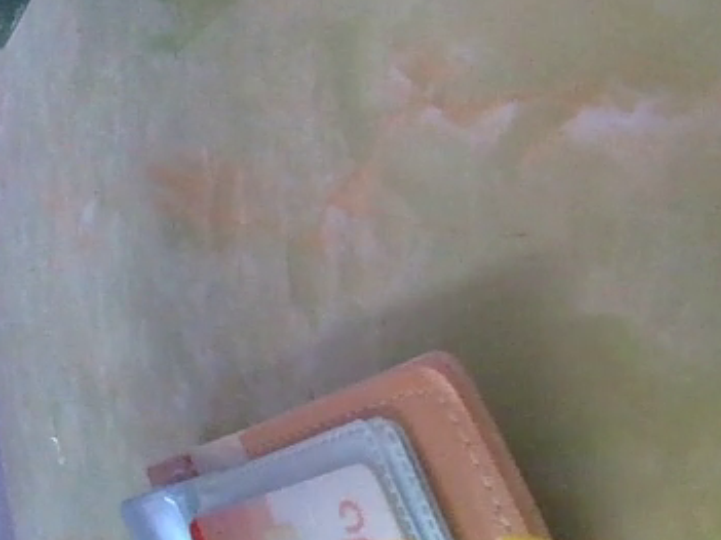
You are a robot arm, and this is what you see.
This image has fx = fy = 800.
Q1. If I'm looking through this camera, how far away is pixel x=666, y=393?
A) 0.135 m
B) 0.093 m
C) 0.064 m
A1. B

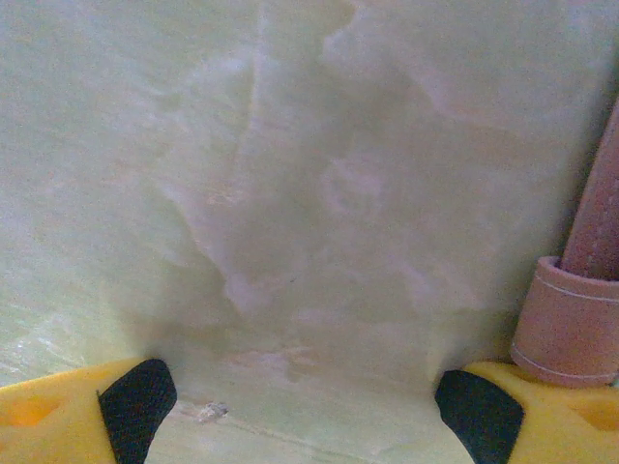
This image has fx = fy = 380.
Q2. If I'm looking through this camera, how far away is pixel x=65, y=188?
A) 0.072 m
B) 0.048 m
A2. A

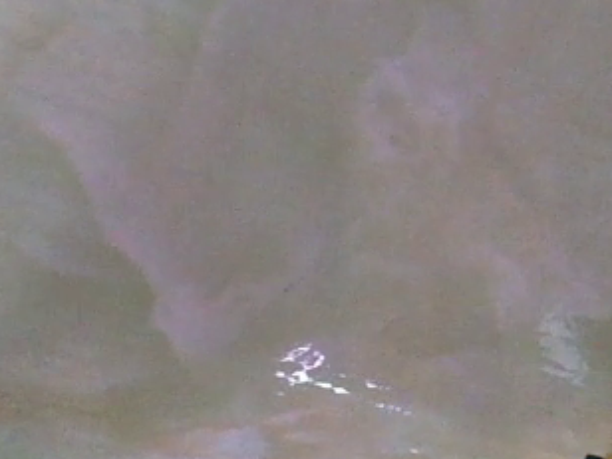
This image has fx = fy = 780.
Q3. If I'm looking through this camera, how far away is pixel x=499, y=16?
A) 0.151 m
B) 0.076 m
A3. B

